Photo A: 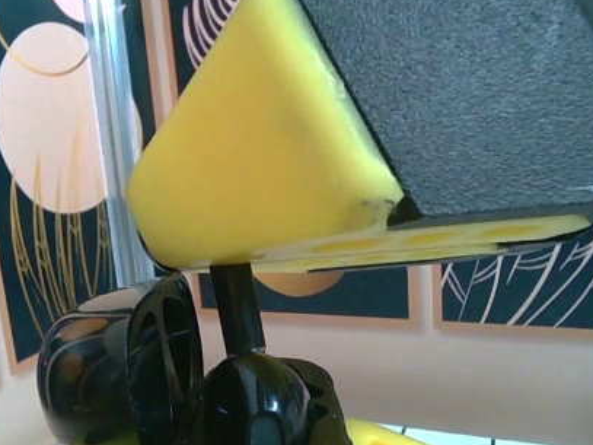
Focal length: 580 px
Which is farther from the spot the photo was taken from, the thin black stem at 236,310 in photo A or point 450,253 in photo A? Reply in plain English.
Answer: My answer is point 450,253 in photo A.
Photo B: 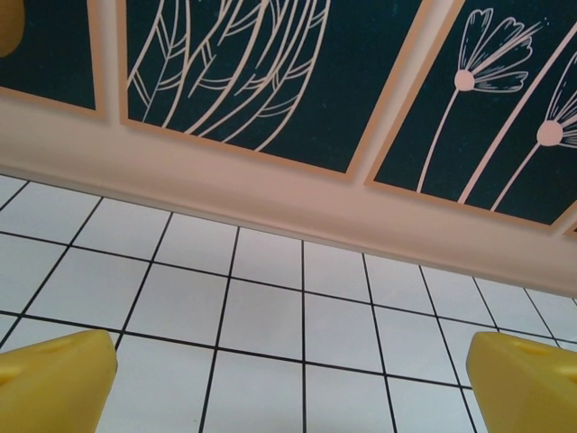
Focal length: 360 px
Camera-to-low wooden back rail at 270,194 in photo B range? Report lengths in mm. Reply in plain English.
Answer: Roughly 544 millimeters from the viewpoint.
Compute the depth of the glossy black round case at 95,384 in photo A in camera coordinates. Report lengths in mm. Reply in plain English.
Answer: The depth is 66 millimeters.
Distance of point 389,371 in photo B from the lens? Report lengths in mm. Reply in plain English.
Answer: The camera is 424 millimeters from point 389,371 in photo B.
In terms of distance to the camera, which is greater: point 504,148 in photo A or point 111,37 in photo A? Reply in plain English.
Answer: The farther one is point 111,37 in photo A.
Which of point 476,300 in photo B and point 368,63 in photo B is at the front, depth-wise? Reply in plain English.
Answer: The nearer one is point 368,63 in photo B.
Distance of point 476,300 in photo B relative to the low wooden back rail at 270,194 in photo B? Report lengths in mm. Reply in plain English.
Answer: Looks like 362 millimeters.
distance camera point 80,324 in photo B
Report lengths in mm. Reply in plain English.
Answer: Close to 368 millimeters.
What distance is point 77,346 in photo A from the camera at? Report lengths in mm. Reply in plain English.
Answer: 69 millimeters, roughly.
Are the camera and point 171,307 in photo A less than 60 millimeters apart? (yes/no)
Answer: no
